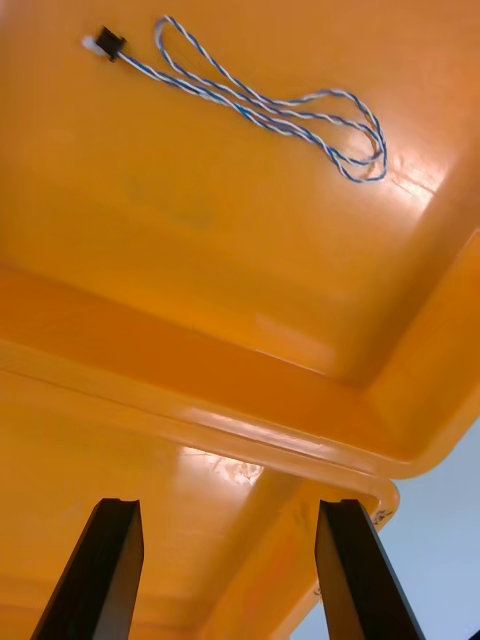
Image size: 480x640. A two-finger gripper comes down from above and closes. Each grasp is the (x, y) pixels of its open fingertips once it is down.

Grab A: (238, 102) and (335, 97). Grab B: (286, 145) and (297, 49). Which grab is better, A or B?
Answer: B

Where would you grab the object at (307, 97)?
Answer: [[277, 129], [283, 69]]

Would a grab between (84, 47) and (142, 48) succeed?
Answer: No

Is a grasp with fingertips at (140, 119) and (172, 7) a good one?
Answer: No

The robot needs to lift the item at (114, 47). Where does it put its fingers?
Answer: [[106, 78], [121, 16]]

